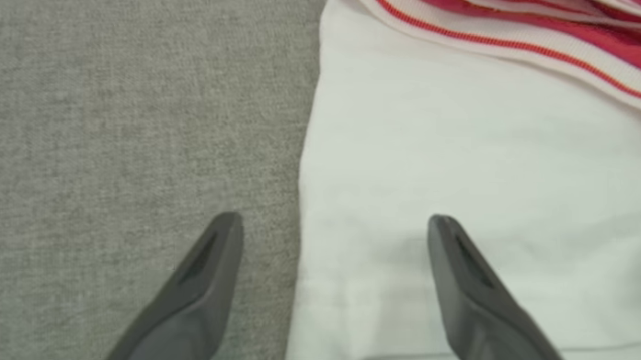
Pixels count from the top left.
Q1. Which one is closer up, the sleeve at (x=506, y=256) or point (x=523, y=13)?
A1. the sleeve at (x=506, y=256)

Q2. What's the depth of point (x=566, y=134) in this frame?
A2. approx. 13 cm

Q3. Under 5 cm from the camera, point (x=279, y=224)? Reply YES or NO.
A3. NO

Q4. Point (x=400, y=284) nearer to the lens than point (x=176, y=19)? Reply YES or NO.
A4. YES

